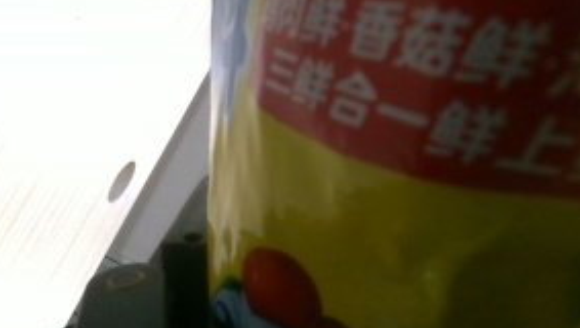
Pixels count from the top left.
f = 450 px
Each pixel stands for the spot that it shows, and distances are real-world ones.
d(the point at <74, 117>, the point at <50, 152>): 2.9 cm.
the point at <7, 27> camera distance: 21.8 cm.
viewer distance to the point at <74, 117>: 32.0 cm.
